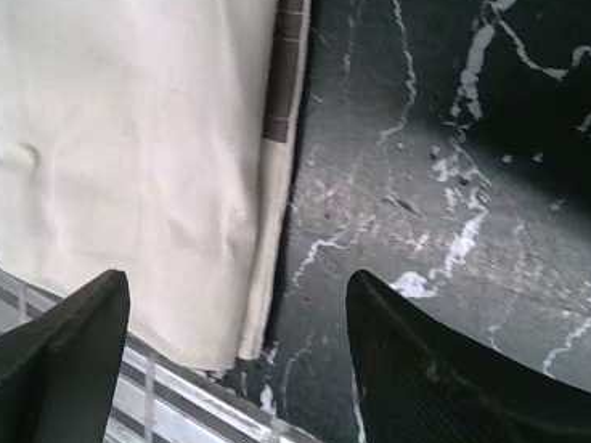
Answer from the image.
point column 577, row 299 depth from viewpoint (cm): 18.5
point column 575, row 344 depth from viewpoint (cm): 18.9
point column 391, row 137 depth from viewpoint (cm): 19.9
